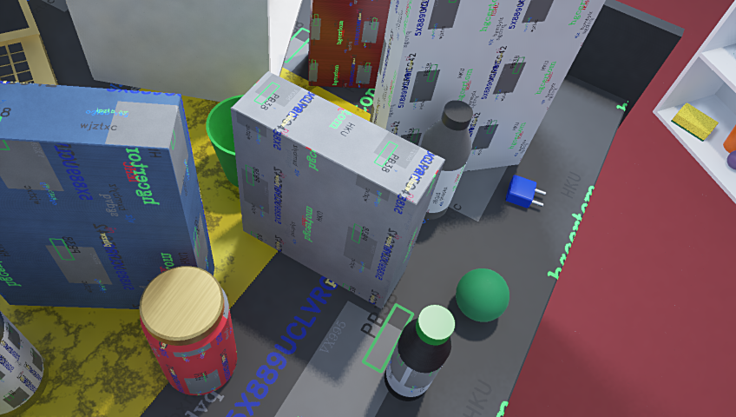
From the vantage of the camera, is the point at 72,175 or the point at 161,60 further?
the point at 161,60

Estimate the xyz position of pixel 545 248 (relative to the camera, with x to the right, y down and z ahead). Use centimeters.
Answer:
(21.4, 4.8, 71.5)

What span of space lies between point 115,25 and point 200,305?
403 mm

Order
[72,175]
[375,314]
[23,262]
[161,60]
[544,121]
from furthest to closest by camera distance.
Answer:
1. [544,121]
2. [161,60]
3. [375,314]
4. [23,262]
5. [72,175]

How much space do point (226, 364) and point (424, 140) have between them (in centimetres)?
30.1

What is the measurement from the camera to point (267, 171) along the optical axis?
55.6 cm

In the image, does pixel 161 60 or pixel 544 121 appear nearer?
pixel 161 60

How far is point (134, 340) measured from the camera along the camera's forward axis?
59.2 centimetres

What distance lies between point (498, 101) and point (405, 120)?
0.108 meters

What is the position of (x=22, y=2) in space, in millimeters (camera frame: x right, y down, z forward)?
(-450, -268, 772)

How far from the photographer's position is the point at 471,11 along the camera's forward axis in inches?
21.41

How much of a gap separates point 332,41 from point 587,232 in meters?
1.020

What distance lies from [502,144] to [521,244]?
0.412 feet

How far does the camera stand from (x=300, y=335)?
24.27 inches

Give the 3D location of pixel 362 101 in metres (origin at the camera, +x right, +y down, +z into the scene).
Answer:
(-0.008, -0.147, 0.815)

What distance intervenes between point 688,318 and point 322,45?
1157mm

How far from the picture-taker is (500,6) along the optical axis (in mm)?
547

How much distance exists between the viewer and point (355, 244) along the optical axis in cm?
57.1

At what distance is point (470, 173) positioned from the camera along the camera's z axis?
0.766m

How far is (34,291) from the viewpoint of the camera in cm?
57.2

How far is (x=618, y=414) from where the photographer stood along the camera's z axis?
1266mm

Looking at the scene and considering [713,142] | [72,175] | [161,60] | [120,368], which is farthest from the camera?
[713,142]
